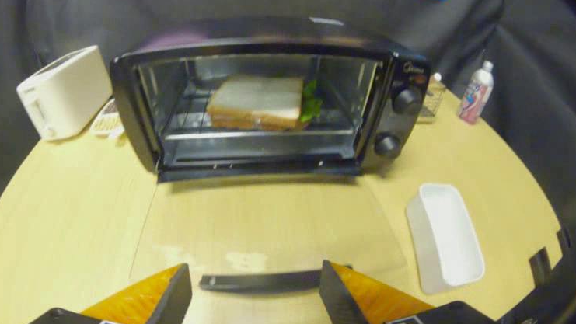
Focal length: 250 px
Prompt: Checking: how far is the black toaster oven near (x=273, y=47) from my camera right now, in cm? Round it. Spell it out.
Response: Twenty-one centimetres.

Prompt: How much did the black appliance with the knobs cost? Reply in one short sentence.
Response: The photo can't tell me what it cost.

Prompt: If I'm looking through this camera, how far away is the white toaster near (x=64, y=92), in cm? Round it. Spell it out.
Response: Thirty-two centimetres.

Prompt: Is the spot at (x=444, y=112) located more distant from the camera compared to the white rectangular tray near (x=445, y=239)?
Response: Yes.

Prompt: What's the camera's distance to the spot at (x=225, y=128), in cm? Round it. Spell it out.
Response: Twenty-nine centimetres.

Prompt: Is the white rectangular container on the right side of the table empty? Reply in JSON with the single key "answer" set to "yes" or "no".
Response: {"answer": "yes"}

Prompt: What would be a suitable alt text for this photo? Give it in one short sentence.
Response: A robot gripper faces an open black toaster oven with a sandwich inside, on a light wooden table.

